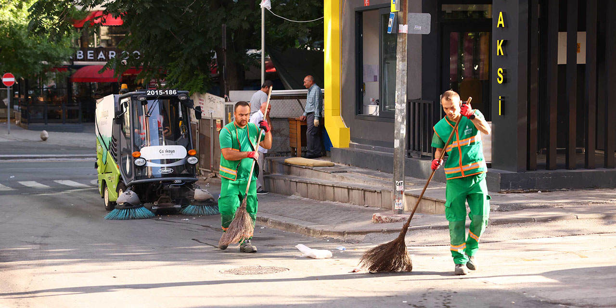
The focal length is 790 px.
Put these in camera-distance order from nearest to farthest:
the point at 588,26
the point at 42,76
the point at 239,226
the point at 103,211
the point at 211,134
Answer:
the point at 239,226 → the point at 588,26 → the point at 103,211 → the point at 211,134 → the point at 42,76

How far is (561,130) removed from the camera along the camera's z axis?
580 inches

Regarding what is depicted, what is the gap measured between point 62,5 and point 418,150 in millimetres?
11742

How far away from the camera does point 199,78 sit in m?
20.0

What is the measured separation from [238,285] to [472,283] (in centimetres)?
215

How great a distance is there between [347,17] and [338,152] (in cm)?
276

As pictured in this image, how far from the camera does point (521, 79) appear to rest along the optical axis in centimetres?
1130

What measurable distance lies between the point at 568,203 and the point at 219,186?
29.1ft

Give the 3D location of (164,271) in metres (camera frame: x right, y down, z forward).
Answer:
(-1.48, 1.22, 8.19)

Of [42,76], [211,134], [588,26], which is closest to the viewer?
[588,26]

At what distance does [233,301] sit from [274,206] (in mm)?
6920

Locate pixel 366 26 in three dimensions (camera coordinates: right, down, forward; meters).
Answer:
(1.16, -2.51, 15.61)

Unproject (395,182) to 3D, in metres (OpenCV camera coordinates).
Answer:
(1.20, 0.38, 10.76)

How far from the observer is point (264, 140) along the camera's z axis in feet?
31.8

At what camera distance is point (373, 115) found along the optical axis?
603 inches

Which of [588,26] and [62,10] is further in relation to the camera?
[62,10]

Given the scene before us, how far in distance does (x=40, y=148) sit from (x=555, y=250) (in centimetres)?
2374

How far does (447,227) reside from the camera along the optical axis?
32.4 feet

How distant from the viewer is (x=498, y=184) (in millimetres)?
11367

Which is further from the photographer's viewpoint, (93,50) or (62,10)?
(93,50)

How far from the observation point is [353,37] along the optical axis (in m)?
15.8

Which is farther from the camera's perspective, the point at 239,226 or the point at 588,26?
the point at 588,26

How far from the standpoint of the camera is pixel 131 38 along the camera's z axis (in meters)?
20.8
